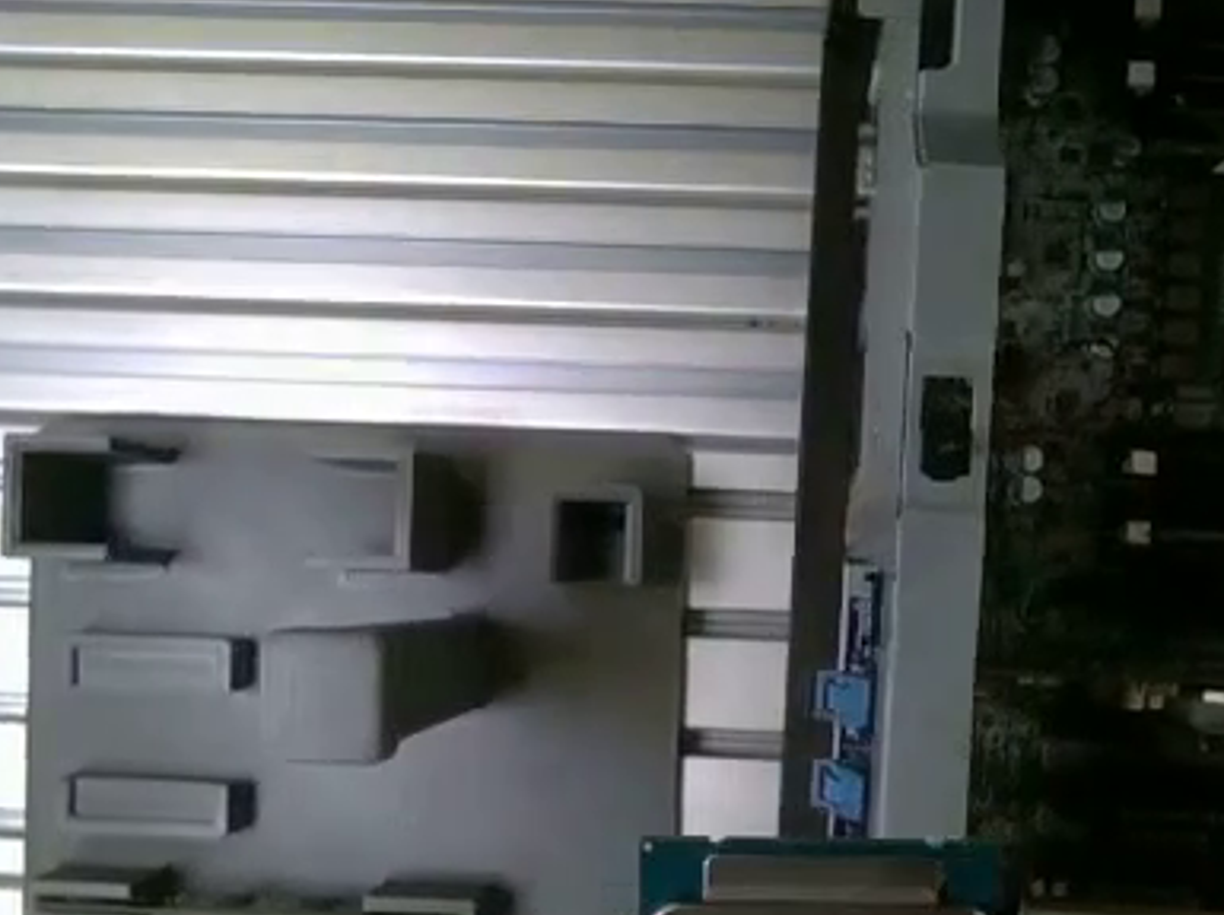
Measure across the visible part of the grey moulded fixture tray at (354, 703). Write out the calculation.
True span ~ 21.6 cm
Edge pixels: (29, 728), (674, 752)
Apparent span = sqrt((674 - 29)**2 + (752 - 728)**2) = 645 px
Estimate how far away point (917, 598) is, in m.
0.240
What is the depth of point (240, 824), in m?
0.414
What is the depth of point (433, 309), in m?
0.416
